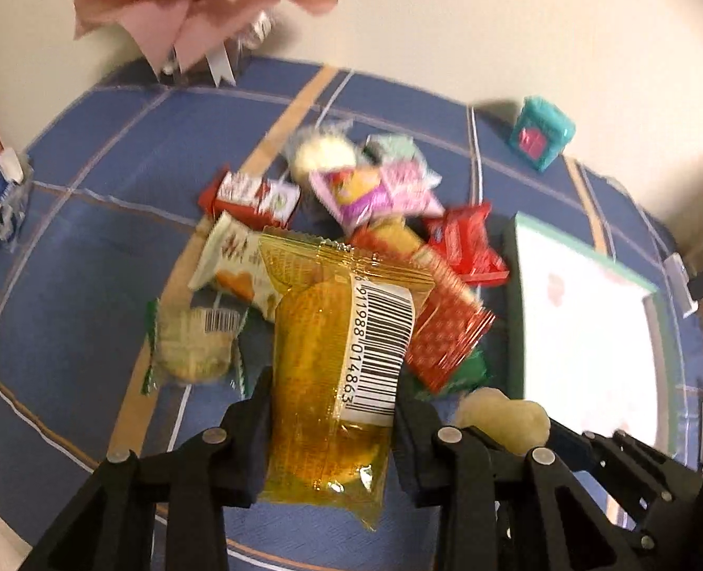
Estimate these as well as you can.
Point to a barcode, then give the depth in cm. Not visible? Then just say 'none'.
x=379, y=354, 10.4 cm
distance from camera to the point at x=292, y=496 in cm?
about 8.9 cm
